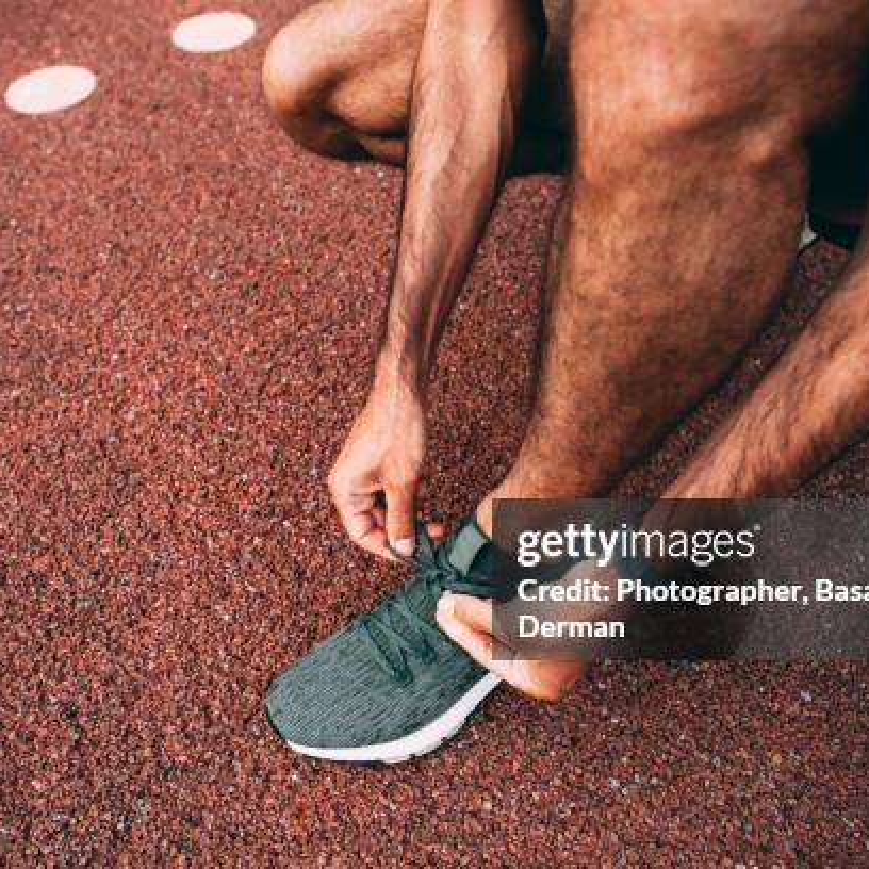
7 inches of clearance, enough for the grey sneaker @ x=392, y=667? yep
